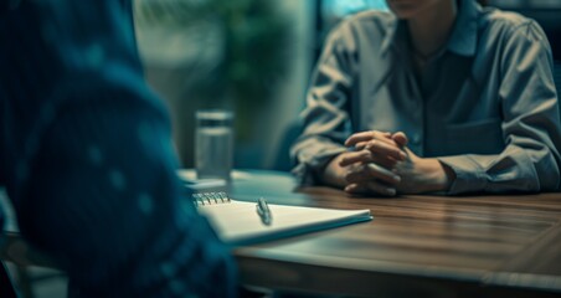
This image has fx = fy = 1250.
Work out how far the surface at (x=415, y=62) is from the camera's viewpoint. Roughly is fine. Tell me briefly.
The depth of the surface at (x=415, y=62) is 2.3 m.
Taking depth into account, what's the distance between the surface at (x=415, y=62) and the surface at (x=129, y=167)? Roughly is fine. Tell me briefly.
distance from the surface at (x=415, y=62) to the surface at (x=129, y=167) is roughly 1.1 m
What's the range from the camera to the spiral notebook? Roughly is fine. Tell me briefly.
The camera is separated from the spiral notebook by 1.6 m.
